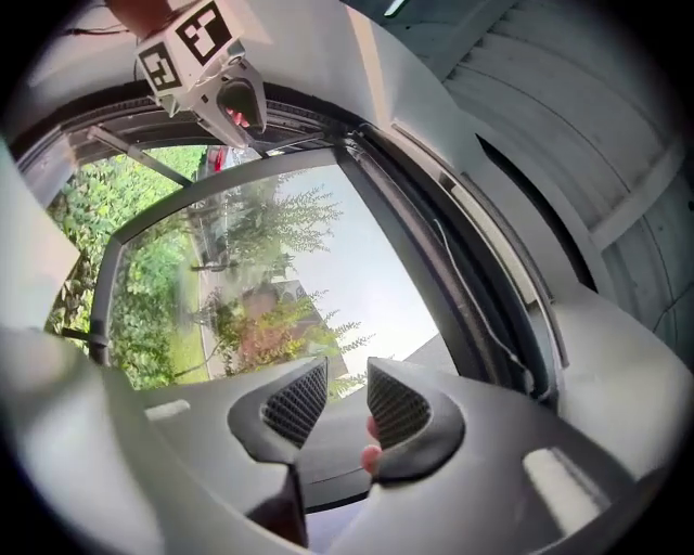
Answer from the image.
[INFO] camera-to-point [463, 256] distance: 21.3 cm
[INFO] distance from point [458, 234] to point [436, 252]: 4.4 cm
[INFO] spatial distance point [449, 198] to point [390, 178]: 11.7 cm
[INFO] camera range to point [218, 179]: 31.4 cm
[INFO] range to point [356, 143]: 34.5 cm
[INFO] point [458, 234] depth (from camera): 22.1 cm
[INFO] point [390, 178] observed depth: 28.7 cm
